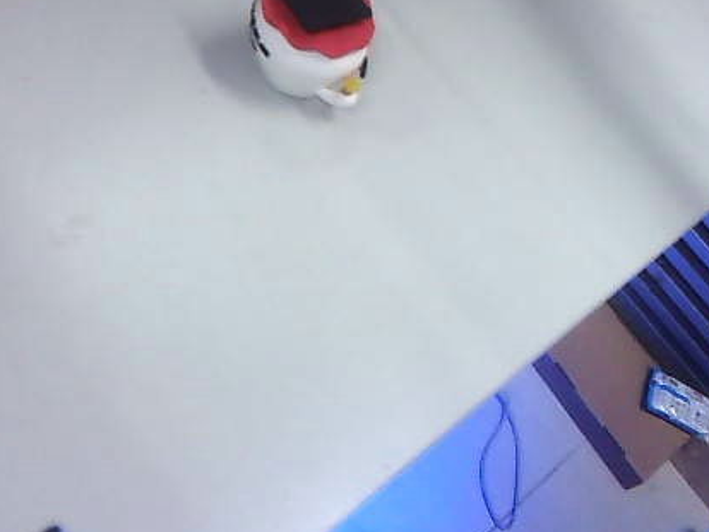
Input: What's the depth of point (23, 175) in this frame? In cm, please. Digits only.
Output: 31.4
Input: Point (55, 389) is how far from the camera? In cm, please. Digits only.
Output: 28.1
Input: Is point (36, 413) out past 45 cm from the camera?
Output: No
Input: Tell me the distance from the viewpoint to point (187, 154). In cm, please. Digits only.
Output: 33.9
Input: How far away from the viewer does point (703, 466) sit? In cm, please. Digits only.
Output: 129.2
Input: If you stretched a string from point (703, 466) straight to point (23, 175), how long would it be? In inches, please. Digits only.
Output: 50.1
